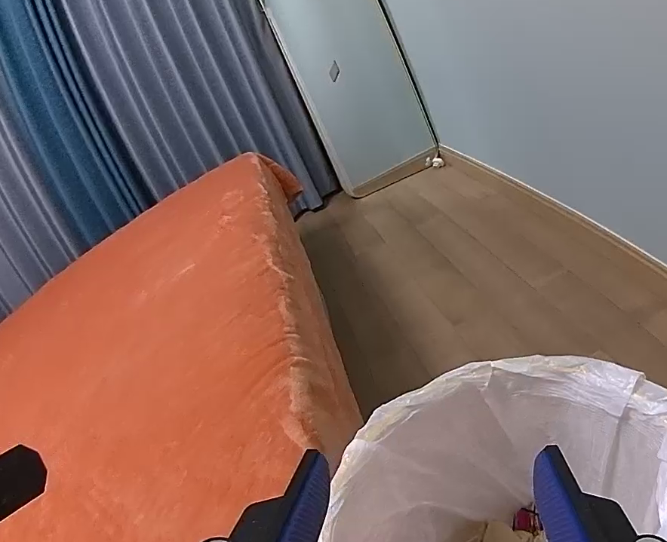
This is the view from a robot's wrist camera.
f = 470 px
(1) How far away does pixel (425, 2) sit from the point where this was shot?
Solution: Approximately 154.0 cm
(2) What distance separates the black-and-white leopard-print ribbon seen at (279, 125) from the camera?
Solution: I don't see the black-and-white leopard-print ribbon anywhere in the frame.
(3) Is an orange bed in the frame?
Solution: Yes
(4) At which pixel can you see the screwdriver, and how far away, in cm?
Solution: I don't see a screwdriver.
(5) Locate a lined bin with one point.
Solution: (421, 434)
